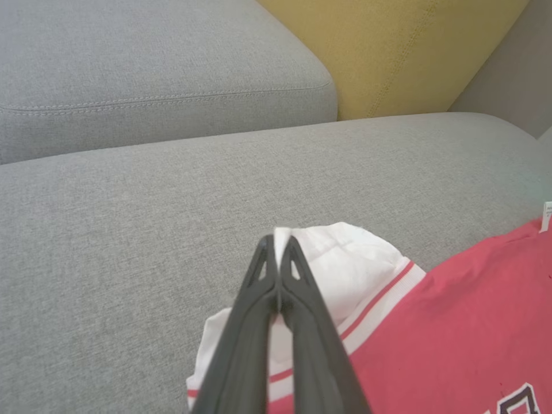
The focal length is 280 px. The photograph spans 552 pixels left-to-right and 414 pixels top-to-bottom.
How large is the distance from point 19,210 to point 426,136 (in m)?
0.443

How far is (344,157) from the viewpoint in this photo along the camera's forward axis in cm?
30.2

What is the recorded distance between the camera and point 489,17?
1.577 ft

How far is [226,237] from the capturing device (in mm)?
200

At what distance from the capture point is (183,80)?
0.388 metres

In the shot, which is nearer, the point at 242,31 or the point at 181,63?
the point at 181,63

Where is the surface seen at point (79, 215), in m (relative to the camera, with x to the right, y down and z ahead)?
(-0.136, 0.006, 0.191)

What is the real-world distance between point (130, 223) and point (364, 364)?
177mm

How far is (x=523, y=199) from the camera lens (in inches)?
12.82

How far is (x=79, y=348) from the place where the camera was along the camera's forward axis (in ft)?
0.454

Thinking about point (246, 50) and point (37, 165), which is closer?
point (37, 165)

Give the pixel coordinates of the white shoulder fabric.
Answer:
(346, 259)

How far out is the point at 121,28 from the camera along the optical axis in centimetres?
39.9

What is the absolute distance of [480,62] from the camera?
0.585 m

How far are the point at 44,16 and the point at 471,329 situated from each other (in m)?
0.612

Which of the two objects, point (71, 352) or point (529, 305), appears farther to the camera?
point (529, 305)

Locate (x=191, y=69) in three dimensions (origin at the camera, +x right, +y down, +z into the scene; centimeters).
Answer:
(-11.8, -19.3, 40.0)

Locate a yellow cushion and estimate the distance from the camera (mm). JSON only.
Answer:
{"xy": [398, 52], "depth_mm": 490}

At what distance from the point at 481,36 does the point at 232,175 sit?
0.569 metres
